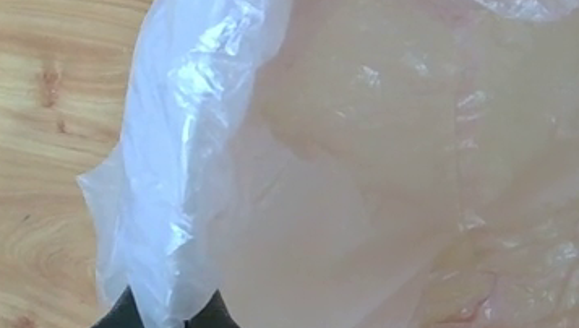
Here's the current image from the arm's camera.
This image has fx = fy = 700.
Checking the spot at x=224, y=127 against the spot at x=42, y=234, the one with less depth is the spot at x=224, y=127.
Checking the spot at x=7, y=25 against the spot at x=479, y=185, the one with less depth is the spot at x=479, y=185.
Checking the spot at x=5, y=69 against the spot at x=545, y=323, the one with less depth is the spot at x=545, y=323.
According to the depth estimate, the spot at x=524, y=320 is 37.2 centimetres from the camera.
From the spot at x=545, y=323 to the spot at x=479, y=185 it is 9.2 centimetres.
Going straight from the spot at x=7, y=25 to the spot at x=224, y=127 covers 43.6 centimetres.
